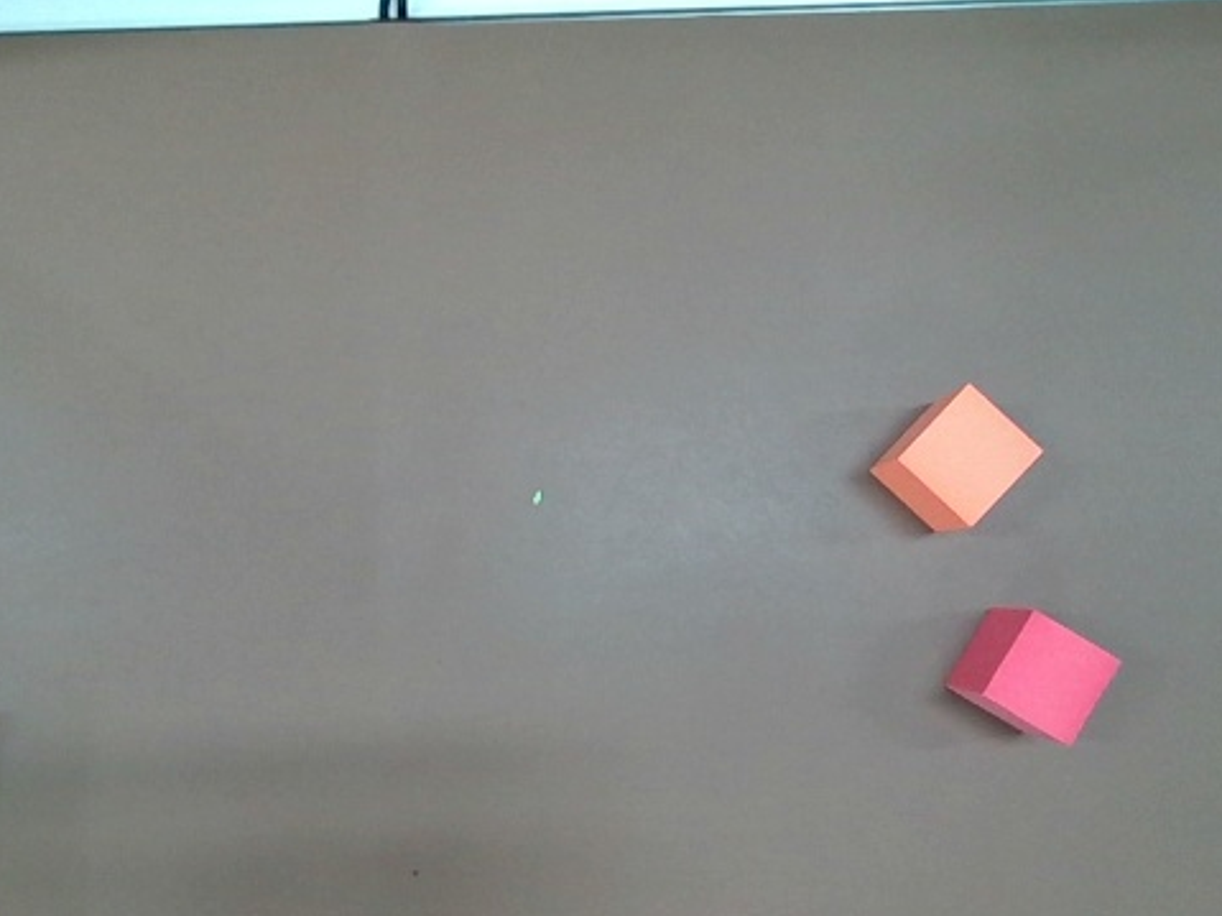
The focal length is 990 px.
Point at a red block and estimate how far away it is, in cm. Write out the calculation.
Pixel: (1029, 669)
Opposite edges: (974, 638), (1092, 708)
Span in pixels = sqrt((1092 - 974)^2 + (708 - 638)^2) = 137 px
True span: about 7.9 cm
Depth = focal length * true span / span in pixels = 990 * 7.9 / 137 = 57.1 cm
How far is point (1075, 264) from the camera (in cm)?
63.6
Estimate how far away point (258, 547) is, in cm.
64.7
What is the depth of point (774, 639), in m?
0.642
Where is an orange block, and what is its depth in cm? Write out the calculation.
Pixel: (960, 458)
Opposite edges: (912, 508), (1001, 413)
Span in pixels = sqrt((1001 - 912)^2 + (508 - 413)^2) = 130 px
True span: about 7.4 cm
Depth = focal length * true span / span in pixels = 990 * 7.4 / 130 = 56.4 cm
